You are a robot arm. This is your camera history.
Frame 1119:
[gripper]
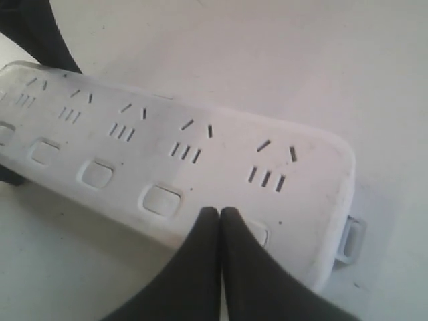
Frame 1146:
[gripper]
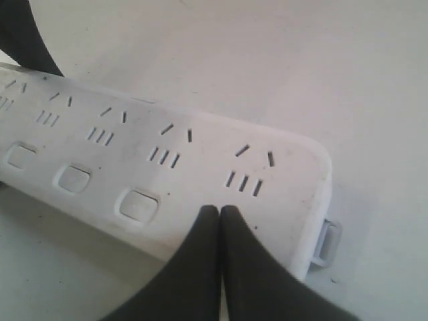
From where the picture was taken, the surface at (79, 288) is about 16.2 centimetres away.
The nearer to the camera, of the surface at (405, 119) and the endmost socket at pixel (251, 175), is the endmost socket at pixel (251, 175).
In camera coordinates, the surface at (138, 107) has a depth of 16.4 centimetres.
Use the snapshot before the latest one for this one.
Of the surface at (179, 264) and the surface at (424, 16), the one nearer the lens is the surface at (179, 264).
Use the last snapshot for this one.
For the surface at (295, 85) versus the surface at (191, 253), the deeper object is the surface at (295, 85).
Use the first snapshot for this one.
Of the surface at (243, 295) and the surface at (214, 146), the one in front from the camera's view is the surface at (243, 295).
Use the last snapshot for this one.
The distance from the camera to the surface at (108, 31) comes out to 27.2 centimetres.
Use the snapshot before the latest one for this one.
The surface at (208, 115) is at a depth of 15.1 centimetres.
